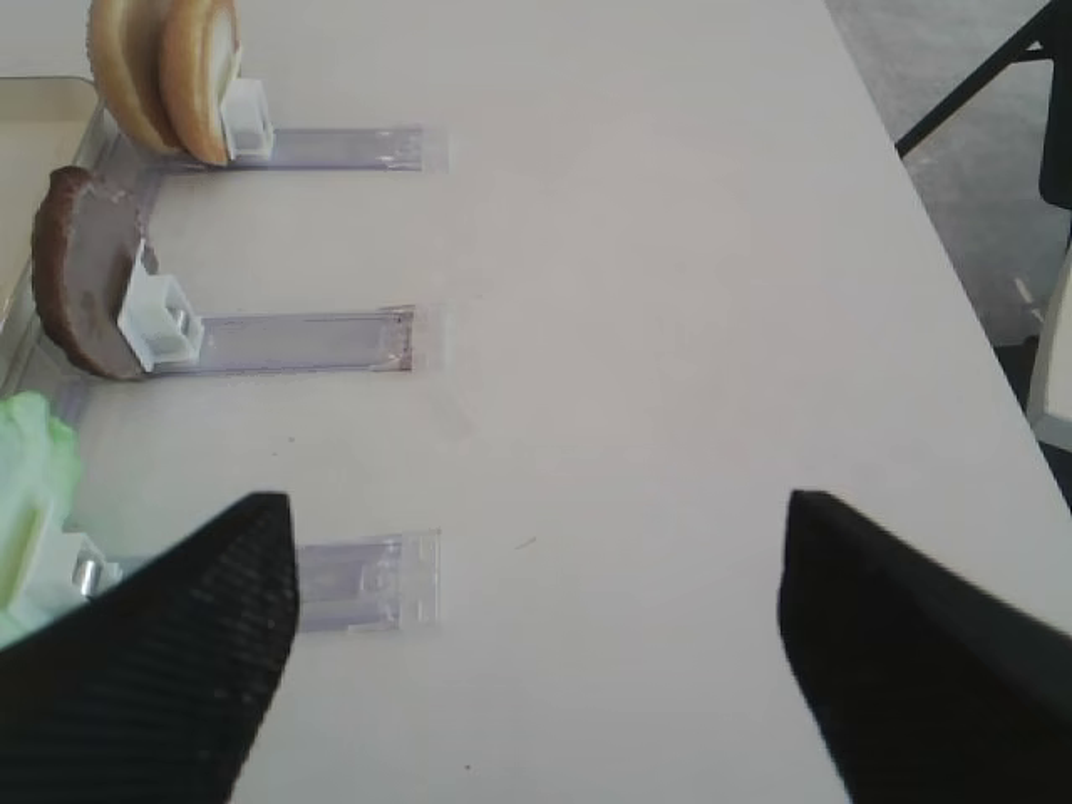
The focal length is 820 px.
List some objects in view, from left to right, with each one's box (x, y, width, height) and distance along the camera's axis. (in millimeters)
1. green toy lettuce: [0, 392, 82, 239], 292 mm
2. white plastic block: [5, 509, 116, 122], 278 mm
3. toy burger bun: [32, 166, 112, 214], 329 mm
4. toy burger bun: [87, 0, 94, 154], 403 mm
5. white plastic block: [117, 240, 87, 132], 363 mm
6. toy burger bun: [159, 0, 79, 164], 403 mm
7. white plastic block: [219, 49, 56, 112], 466 mm

